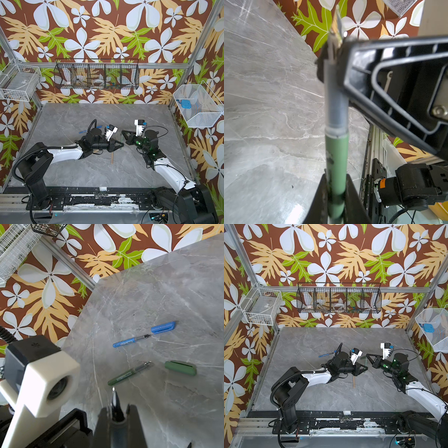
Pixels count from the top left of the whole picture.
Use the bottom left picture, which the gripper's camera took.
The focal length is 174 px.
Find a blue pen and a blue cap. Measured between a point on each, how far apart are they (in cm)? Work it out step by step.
Blue pen: at (130, 340), depth ≈ 44.5 cm
Blue cap: at (162, 328), depth ≈ 39.2 cm
Gap across the image ≈ 7.4 cm
Depth gap = 44.5 − 39.2 = 5.3 cm
Total distance = √(gap across the image² + depth gap²) = √(7.4² + 5.3²) = 9.1 cm
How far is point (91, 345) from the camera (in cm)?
59.0
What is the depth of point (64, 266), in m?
0.854
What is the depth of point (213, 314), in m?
0.332
